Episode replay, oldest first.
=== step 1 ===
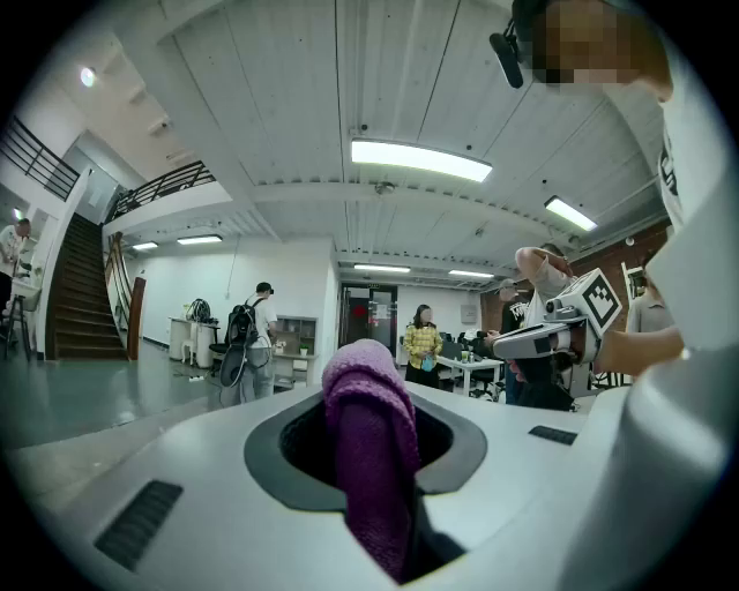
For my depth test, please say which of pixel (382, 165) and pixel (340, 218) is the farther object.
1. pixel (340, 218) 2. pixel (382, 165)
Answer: 1. pixel (340, 218)
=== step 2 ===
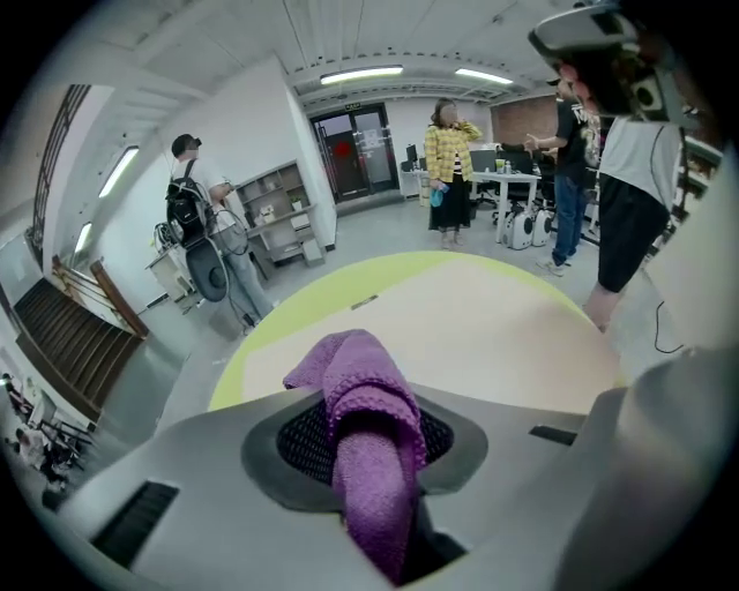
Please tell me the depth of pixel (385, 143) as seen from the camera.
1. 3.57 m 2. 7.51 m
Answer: 1. 3.57 m
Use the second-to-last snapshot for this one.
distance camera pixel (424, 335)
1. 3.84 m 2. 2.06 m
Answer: 2. 2.06 m
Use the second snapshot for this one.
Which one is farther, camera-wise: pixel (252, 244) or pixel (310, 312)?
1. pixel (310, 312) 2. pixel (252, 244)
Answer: 2. pixel (252, 244)
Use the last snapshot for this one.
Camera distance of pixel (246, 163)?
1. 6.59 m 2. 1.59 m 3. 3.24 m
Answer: 2. 1.59 m
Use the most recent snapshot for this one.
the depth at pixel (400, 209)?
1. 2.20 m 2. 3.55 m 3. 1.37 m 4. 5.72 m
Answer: 2. 3.55 m
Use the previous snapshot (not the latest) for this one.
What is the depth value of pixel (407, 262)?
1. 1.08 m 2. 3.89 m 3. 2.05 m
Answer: 2. 3.89 m
